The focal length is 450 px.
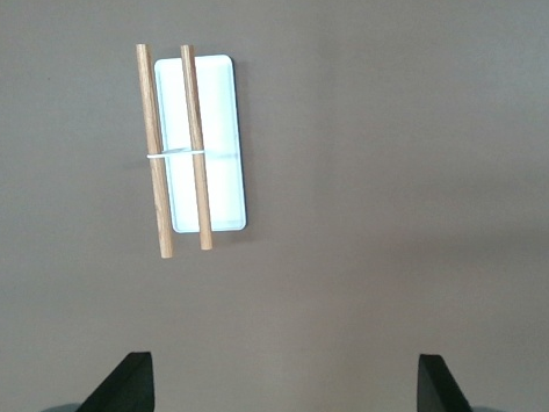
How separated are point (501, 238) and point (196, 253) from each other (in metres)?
0.442

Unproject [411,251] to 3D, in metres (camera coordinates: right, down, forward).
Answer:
(0.198, 0.065, 0.634)

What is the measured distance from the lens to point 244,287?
67.4 centimetres

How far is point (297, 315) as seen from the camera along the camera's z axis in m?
0.671

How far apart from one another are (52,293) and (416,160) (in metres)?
0.577

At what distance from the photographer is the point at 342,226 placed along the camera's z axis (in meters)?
0.640

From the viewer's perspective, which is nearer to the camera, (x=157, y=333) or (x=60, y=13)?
(x=60, y=13)

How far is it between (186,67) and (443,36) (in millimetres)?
336

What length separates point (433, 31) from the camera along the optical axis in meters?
0.581

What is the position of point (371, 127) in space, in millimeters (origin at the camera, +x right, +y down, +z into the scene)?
(134, -109, 612)

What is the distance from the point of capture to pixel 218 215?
653mm

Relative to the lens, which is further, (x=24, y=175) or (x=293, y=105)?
(x=24, y=175)

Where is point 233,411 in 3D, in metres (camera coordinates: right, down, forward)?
(-0.063, 0.324, 0.711)

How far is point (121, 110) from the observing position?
651 millimetres

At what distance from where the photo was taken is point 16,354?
2.420 ft

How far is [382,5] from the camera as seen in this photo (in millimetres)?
584

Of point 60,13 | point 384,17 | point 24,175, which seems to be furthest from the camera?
point 24,175

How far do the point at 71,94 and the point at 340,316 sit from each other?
0.499 meters

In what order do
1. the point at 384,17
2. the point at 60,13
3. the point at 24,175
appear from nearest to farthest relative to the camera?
the point at 384,17 → the point at 60,13 → the point at 24,175

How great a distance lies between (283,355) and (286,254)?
0.525ft

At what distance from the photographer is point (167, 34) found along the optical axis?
0.625 metres

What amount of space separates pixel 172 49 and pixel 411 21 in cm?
32.4

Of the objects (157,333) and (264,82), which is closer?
(264,82)
